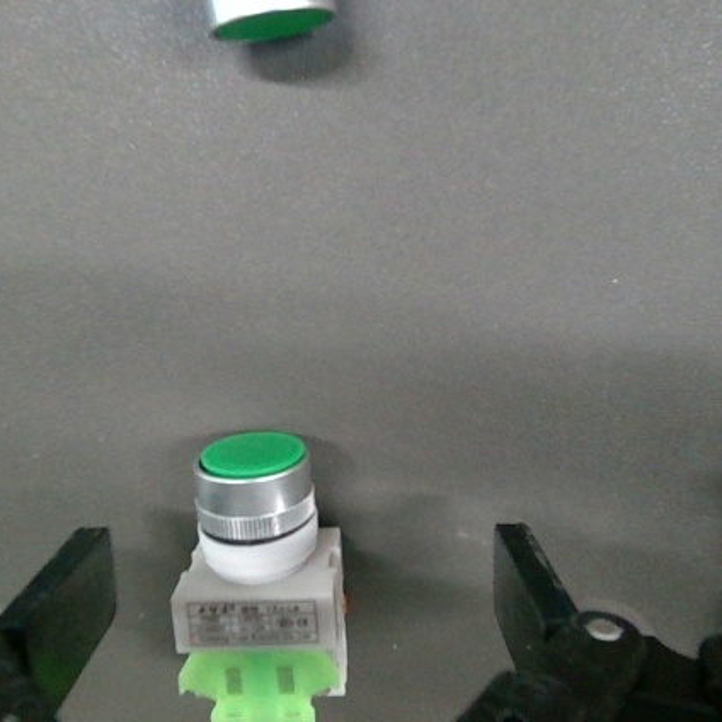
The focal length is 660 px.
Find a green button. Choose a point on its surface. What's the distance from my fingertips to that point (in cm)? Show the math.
Where the fingertips would meet: pixel (306, 570), depth ≈ 16.4 cm
Green button: pixel (249, 453), depth ≈ 15.3 cm
Ahead = object depth − fingertip depth = 15.3 − 16.4 = -1.1 cm
Right of the fingertips ≈ -1.2 cm
Down from the fingertips ≈ -3.1 cm
Total distance = √(ahead² + right² + down²) = √((-1.1)² + (-1.2)² + (-3.1)²) = 3.5 cm
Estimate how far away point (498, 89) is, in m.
0.15
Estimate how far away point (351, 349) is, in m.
0.16
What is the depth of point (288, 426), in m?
0.17
